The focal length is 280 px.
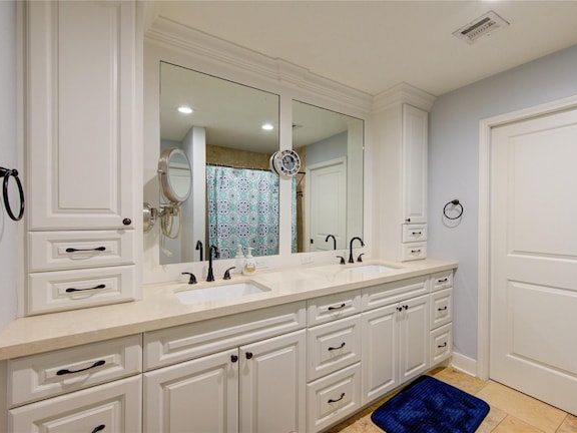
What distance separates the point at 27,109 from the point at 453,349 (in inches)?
131

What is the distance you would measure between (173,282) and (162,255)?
0.18 meters

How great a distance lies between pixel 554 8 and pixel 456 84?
868mm

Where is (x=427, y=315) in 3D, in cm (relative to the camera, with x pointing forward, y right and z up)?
(226, 112, -80)

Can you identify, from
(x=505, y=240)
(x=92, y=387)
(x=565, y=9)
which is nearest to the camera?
(x=92, y=387)

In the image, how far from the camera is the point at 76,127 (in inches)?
46.1

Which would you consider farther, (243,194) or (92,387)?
(243,194)

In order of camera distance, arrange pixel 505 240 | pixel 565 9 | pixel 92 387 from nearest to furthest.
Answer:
pixel 92 387, pixel 565 9, pixel 505 240

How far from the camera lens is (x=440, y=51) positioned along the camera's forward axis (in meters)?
1.96

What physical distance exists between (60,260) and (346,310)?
150 cm

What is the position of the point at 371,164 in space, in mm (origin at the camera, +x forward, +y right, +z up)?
(2773, 821, 516)

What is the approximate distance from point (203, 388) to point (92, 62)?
1518 millimetres

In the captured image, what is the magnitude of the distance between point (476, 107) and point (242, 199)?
2.12 metres

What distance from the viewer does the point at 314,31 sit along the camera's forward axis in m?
1.73

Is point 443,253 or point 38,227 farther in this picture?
point 443,253

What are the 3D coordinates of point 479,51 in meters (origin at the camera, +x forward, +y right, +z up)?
(1.97, 1.34, 1.16)

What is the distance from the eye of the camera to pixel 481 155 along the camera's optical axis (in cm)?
234

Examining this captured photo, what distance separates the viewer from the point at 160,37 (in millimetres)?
1648

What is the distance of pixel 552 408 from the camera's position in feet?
6.54

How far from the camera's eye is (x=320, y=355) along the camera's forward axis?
161 cm

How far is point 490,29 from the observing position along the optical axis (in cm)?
173

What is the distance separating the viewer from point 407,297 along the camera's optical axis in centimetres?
210

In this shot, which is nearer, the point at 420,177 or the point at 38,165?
the point at 38,165
